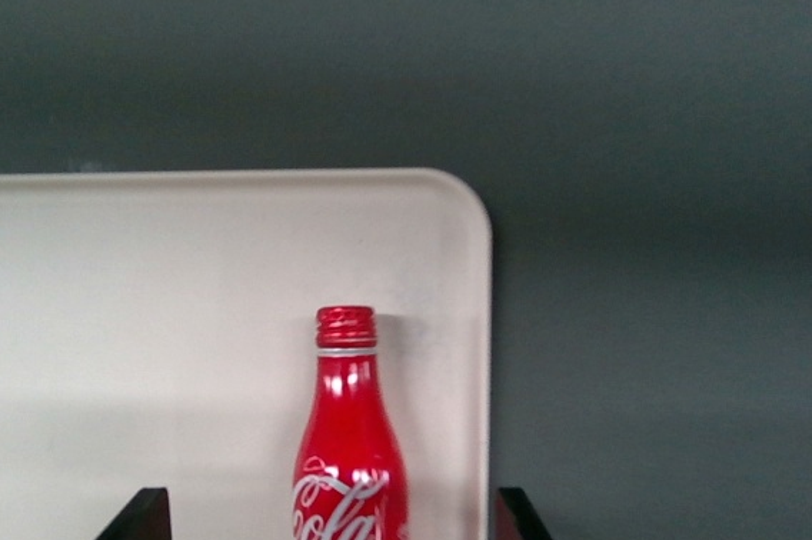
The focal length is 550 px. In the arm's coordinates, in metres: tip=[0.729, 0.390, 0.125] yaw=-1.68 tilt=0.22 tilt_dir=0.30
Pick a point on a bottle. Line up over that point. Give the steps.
Bottle: at (348, 480)
Where the gripper would land: (358, 444)
Offset right in the picture ≈ -0.004 m
Offset up in the picture ≈ -0.015 m
Picture right, in the arm's axes = (cos(yaw), sin(yaw)) = (cos(-1.68), sin(-1.68)) = (-0.109, -0.994)
Picture up, in the arm's axes = (-sin(yaw), cos(yaw)) = (0.994, -0.109)
Move = offset right · picture right + offset up · picture up = -0.004 · (-0.109, -0.994) + (-0.015) · (0.994, -0.109) = (-0.014, 0.006) m
Target = tip + move = (0.729, 0.390) + (-0.014, 0.006) = (0.715, 0.396) m
Distance to move = √((-0.014)² + 0.006²) = 0.015 m
Lined up before the move (within 0.02 m)? 0.015 < 0.02, so yes
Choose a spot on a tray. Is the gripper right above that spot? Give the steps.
Tray: at (113, 323)
Where the gripper would land: (358, 444)
Offset right in the picture ≈ -0.140 m
Offset up in the picture ≈ 0.059 m
Picture right, in the arm's axes = (cos(yaw), sin(yaw)) = (cos(-1.68), sin(-1.68)) = (-0.109, -0.994)
Picture up, in the arm's axes = (-sin(yaw), cos(yaw)) = (0.994, -0.109)
Move = offset right · picture right + offset up · picture up = -0.140 · (-0.109, -0.994) + 0.059 · (0.994, -0.109) = (0.074, 0.133) m
Target = tip + move = (0.729, 0.390) + (0.074, 0.133) = (0.803, 0.523) m
Distance to move = √(0.074² + 0.133²) = 0.152 m
Lined up (within 0.02 m)? 0.152 ≥ 0.02, so no
